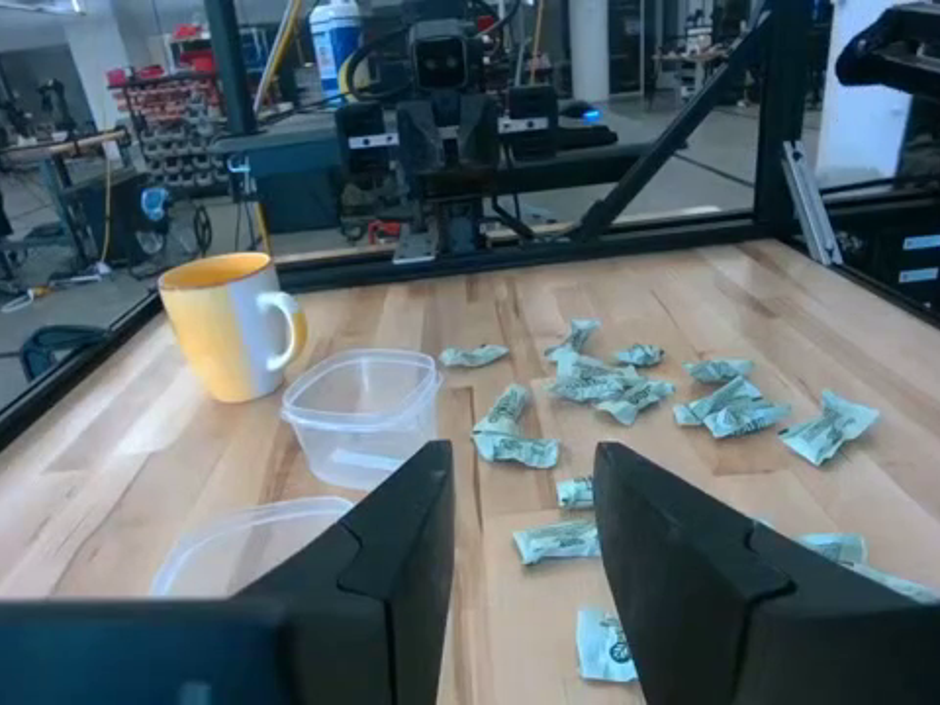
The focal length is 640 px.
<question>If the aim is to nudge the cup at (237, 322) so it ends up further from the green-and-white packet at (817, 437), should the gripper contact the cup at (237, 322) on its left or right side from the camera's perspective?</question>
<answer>right</answer>
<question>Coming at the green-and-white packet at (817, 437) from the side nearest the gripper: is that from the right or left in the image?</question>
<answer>left</answer>
